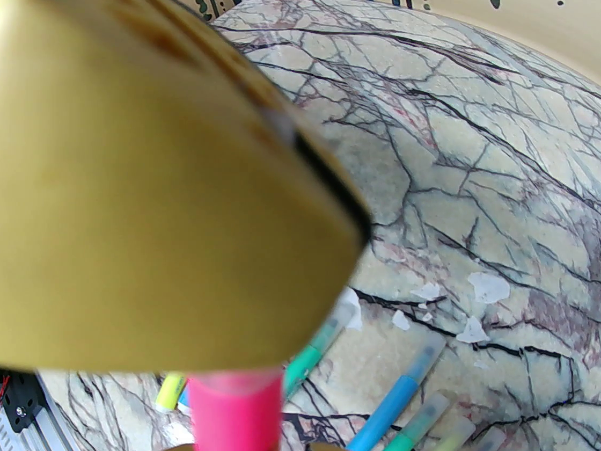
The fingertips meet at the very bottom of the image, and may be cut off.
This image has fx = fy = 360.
Query: Where do I need to move, side to side and up and down, to be pointing at the purple pen seen at (485, 450)?
a: 14.6 cm to the left and 10.6 cm down b: 14.6 cm to the left and 10.6 cm up c: 14.6 cm to the right and 10.6 cm up d: 14.6 cm to the right and 10.6 cm down
Result: d
Query: How far are you from the blue pen seen at (391, 406)? Measure from the fingertips.
a: 15.0 cm b: 21.9 cm c: 10.3 cm d: 31.9 cm
Result: a
Query: The purple pen seen at (485, 450) — how far ahead of the fingertips along the approach axis?
a: 0.8 cm b: 3.2 cm c: 1.6 cm
Result: b
